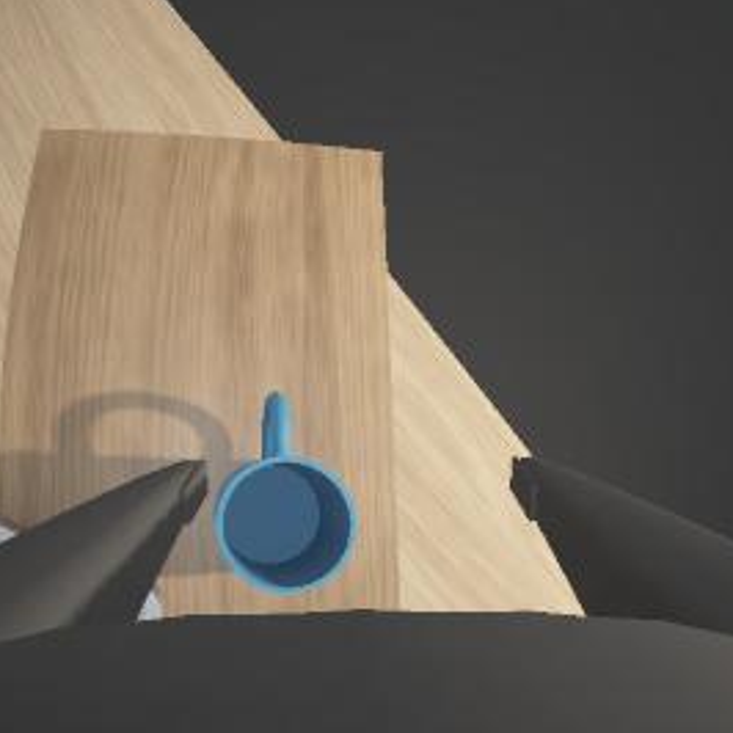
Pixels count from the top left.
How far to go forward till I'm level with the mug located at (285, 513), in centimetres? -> approximately 20.5 cm
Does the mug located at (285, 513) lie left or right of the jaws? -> left
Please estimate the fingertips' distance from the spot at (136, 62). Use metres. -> approximately 0.401 m
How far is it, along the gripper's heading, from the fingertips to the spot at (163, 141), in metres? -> approximately 0.285 m
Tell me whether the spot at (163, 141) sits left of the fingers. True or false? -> true
